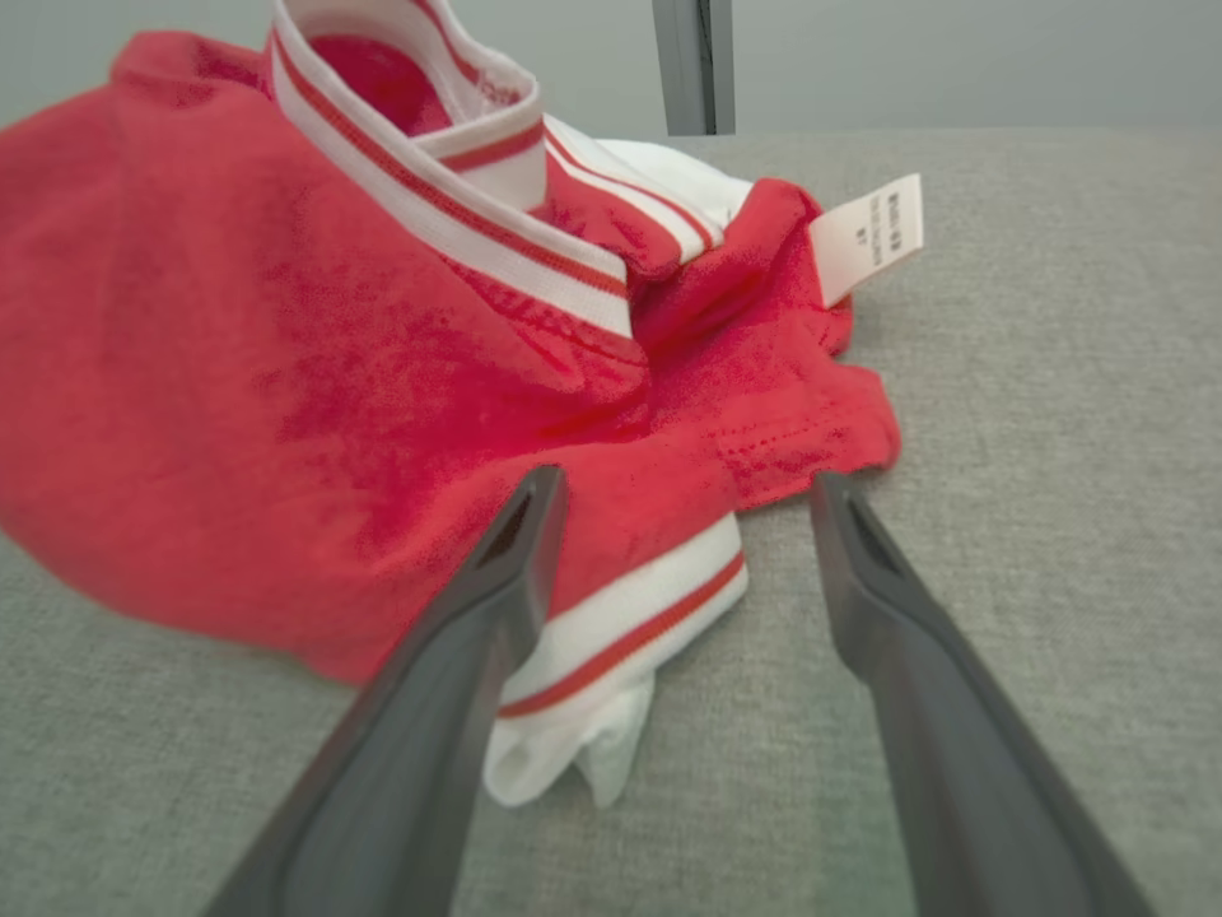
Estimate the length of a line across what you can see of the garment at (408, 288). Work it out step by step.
Physical span ≈ 11.2 cm
Opposite edges: (224, 637), (523, 72)
Span in the image = √((523 − 224)² + (637 − 72)²) = 639 px
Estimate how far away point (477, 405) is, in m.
0.113
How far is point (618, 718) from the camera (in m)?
0.099
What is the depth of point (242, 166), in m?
0.093
